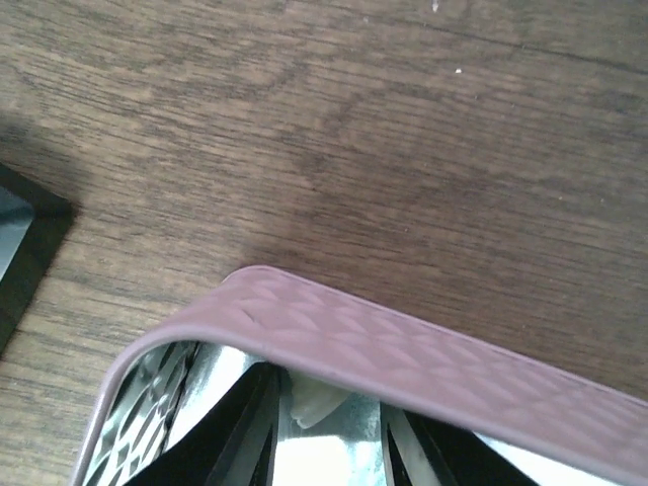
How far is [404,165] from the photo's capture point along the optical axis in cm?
9.8

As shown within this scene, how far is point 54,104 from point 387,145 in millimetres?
85

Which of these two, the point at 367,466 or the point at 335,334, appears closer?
the point at 335,334

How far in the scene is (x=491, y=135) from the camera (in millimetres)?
96

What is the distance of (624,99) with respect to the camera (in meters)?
0.09

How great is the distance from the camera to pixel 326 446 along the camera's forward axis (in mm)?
103

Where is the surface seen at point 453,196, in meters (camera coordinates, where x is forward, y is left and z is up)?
(0.098, -0.032, 0.011)

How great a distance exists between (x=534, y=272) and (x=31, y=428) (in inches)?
5.51

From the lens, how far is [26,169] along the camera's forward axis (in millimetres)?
101

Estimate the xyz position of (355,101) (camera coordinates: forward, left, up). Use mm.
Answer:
(97, -8, 35)

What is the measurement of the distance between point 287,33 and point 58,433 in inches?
4.80

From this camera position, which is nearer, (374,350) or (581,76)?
(374,350)

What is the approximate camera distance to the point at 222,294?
7.1 centimetres

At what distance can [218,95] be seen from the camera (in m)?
0.10

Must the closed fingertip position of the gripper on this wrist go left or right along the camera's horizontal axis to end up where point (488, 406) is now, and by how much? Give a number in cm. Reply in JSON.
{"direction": "right", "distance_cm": 2.3}

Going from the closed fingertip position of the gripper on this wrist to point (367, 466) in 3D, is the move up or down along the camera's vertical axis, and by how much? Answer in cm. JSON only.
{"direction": "down", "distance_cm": 2.5}

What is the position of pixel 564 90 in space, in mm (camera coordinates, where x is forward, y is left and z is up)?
(95, -59, 37)

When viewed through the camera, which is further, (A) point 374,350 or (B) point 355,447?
(B) point 355,447

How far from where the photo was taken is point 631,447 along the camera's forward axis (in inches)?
2.40

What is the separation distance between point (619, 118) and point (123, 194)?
0.12m

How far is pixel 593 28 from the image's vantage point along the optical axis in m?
0.09

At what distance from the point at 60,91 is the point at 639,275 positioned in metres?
0.15

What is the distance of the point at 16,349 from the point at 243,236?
0.07 m

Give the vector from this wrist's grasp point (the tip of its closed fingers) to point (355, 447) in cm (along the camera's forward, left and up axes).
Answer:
(0.8, -0.7, -1.9)

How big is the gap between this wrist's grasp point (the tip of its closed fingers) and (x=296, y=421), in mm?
15
